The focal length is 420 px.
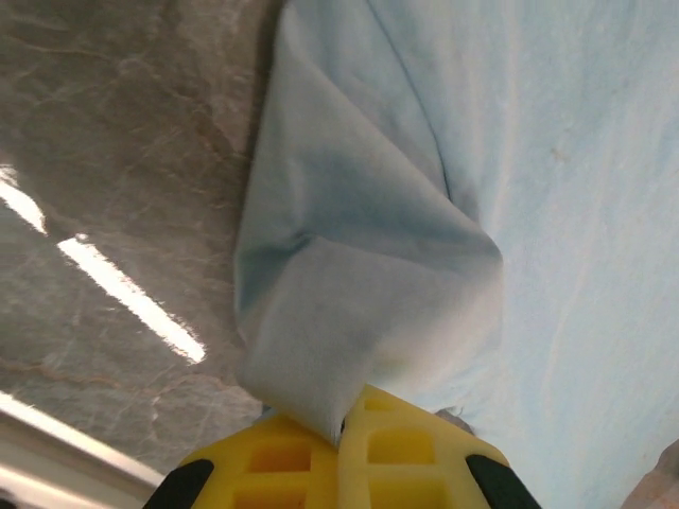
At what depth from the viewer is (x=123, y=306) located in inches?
4.89

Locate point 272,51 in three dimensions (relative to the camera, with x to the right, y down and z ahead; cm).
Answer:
(-1.6, -5.3, 10.8)

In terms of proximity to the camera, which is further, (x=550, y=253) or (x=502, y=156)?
(x=550, y=253)

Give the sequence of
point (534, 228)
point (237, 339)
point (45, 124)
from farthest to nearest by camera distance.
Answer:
point (534, 228)
point (237, 339)
point (45, 124)

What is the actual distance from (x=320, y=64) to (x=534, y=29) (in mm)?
79

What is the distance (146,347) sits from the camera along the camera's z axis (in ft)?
0.441

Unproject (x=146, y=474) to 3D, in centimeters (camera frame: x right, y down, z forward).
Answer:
(-7.3, 8.5, 16.1)

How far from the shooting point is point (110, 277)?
0.388ft

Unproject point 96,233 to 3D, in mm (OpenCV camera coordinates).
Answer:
(-64, -6, 111)

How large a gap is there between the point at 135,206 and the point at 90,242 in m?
0.015

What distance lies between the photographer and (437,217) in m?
0.148

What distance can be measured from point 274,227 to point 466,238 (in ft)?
0.239

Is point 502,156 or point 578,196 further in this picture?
point 578,196

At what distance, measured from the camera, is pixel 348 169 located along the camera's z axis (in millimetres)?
130

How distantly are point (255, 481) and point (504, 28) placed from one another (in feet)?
0.478

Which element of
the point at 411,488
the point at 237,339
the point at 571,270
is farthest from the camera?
the point at 571,270

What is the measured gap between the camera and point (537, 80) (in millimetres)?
151

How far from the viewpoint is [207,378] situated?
151 millimetres

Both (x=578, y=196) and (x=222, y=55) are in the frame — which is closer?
(x=222, y=55)

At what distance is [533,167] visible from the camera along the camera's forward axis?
0.172 m

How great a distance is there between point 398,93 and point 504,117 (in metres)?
0.047

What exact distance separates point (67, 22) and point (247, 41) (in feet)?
0.128

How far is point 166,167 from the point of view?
11.0 cm
